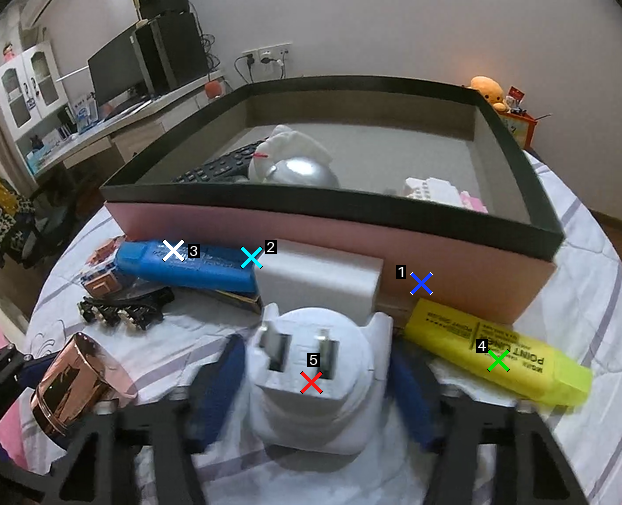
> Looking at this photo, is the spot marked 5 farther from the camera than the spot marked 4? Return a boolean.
false
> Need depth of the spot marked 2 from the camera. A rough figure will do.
roughly 13 centimetres
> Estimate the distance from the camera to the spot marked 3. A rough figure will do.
roughly 14 centimetres
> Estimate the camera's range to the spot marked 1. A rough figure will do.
roughly 11 centimetres
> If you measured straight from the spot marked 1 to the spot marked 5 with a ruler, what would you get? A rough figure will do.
roughly 7 centimetres
